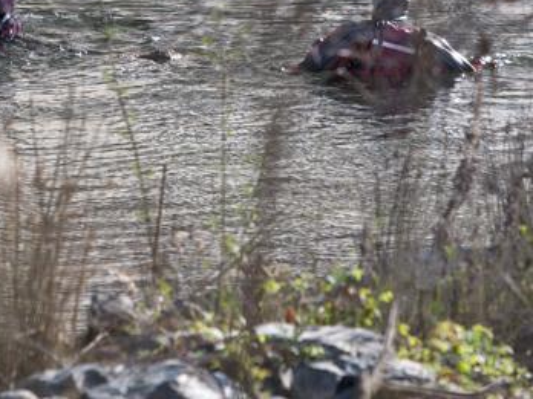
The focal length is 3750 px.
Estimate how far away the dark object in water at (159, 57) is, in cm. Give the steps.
Opposite edges: (138, 55), (180, 58)
Actual size ~ 32.8 cm
Apparent size = sqrt((180 - 138)**2 + (58 - 55)**2) = 42 px
Distance from the camera = focal length * actual size / apparent size = 3750 * 32.8 / 42 = 2928.6 cm
